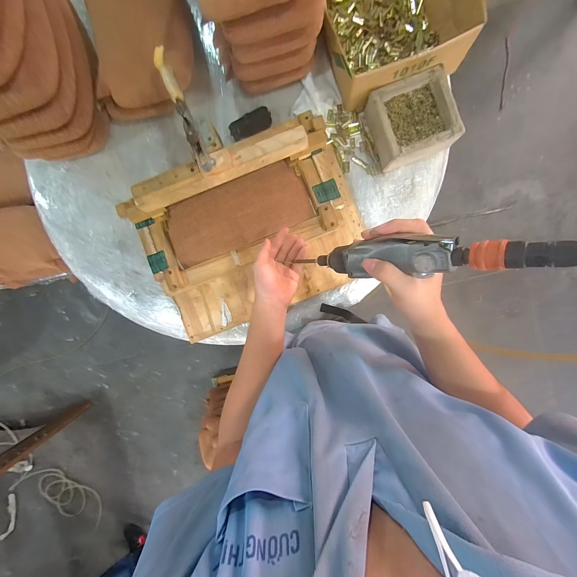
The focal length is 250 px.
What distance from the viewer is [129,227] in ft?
2.253

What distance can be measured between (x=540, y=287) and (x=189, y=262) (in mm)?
1817

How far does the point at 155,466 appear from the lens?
1637mm

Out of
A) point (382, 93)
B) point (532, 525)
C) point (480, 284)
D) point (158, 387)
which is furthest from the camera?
point (158, 387)

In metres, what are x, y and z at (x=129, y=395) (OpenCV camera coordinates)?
(-1.047, 0.700, 1.616)

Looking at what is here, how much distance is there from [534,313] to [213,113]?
6.090ft

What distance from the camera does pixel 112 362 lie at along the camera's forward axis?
1516 mm

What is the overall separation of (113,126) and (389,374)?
0.906m

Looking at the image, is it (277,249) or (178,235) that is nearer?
(277,249)

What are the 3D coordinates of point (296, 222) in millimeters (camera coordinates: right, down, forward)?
(19, -162, 600)

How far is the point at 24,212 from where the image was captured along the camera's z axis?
39.54 inches

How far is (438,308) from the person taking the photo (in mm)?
310

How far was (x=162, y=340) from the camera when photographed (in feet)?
4.857

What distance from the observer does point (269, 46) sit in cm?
50.7

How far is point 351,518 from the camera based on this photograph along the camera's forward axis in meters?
0.152

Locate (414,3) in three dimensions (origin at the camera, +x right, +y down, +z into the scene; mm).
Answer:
(316, -718, 619)

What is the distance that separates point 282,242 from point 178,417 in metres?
1.593

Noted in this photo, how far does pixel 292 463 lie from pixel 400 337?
0.306m

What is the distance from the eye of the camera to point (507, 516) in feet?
0.492

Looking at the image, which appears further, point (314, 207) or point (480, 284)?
point (480, 284)

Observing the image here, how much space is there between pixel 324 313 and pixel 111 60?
78.0 cm

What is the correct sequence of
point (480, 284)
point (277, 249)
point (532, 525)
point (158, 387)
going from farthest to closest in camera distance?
point (158, 387) > point (480, 284) > point (277, 249) > point (532, 525)

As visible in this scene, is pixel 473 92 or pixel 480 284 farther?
pixel 473 92
